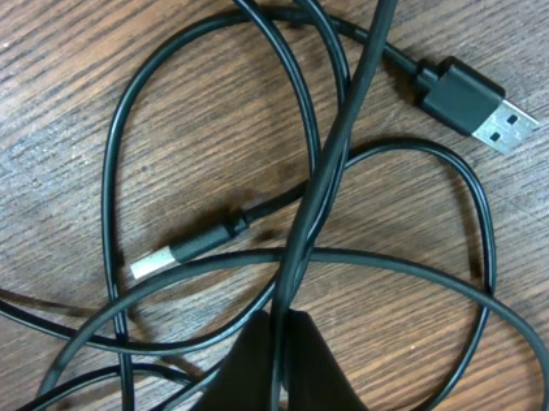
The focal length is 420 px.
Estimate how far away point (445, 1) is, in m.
0.107
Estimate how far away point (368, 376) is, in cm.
14.4
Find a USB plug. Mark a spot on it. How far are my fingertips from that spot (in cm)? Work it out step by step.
Where the fingertips would meet: at (280, 330), depth ≈ 9.5 cm
USB plug: at (461, 98), depth ≈ 10.5 cm
Ahead = object depth - fingertip depth = 10.5 - 9.5 = 1.0 cm
Right of the fingertips ≈ 4.5 cm
Down from the fingertips ≈ -5.4 cm
Straight-line distance = sqrt(ahead^2 + right^2 + down^2) = sqrt(1.0^2 + 4.5^2 + (-5.4)^2) = 7.1 cm
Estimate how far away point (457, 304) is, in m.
0.137
